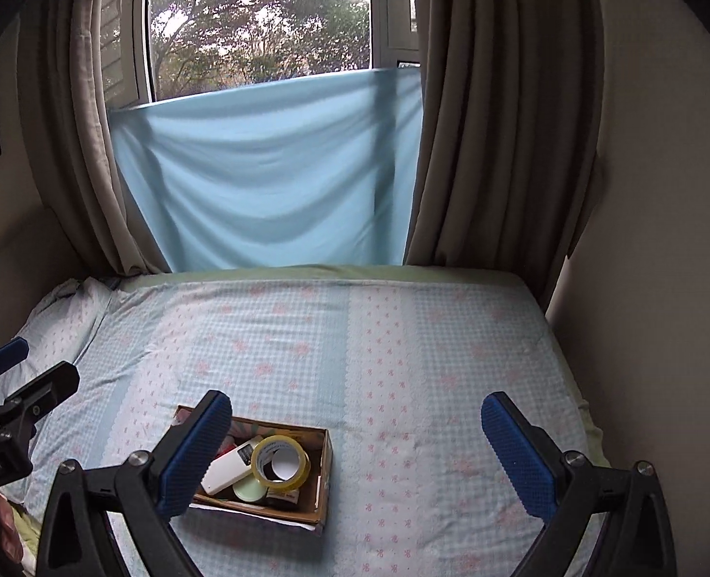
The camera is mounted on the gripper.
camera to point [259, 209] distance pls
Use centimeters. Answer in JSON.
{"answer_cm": 108.0}
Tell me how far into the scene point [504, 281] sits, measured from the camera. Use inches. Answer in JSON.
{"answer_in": 35.0}
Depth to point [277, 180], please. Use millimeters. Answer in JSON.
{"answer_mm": 1009}
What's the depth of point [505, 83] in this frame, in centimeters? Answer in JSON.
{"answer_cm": 57.8}
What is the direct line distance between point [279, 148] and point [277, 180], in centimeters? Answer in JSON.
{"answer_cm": 12.3}
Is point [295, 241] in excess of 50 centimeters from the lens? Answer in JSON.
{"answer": true}
